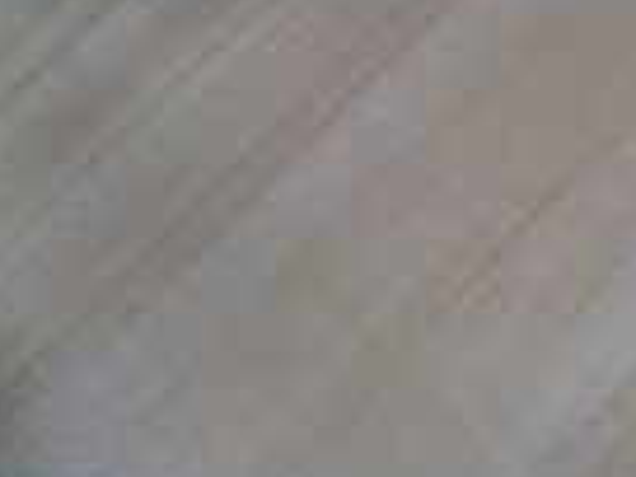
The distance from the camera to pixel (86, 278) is 108 millimetres.
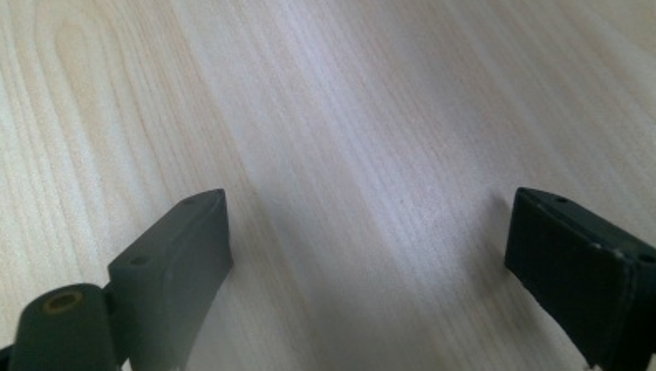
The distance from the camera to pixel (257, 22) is 116 millimetres.
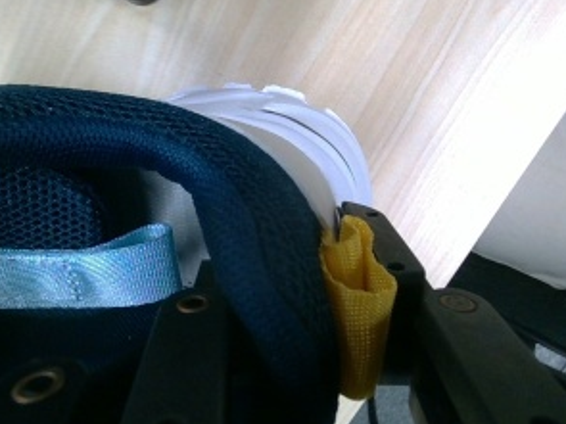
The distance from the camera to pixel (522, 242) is 389 millimetres.
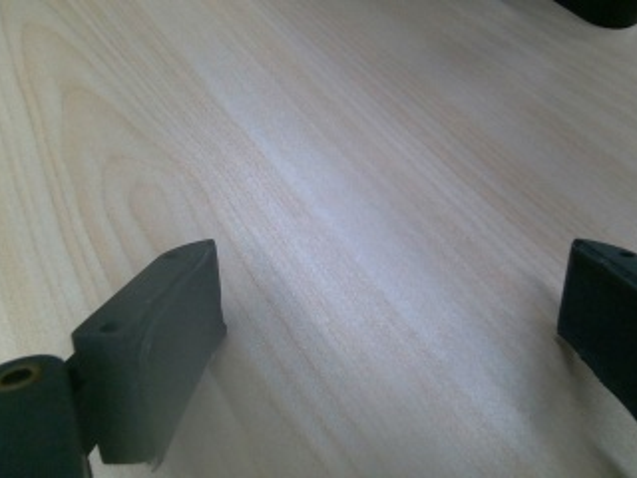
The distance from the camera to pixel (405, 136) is 128 millimetres.
